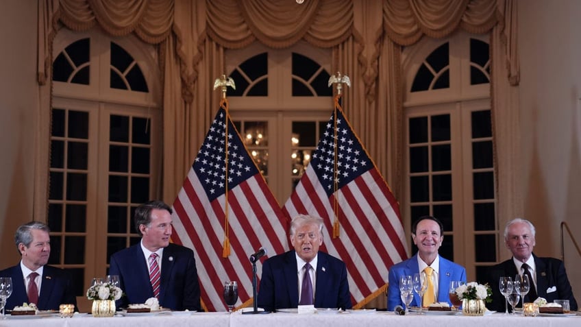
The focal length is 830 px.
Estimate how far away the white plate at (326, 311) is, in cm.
432.4
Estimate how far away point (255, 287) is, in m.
4.199
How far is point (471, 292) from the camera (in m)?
4.203
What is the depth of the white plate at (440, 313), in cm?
418.8
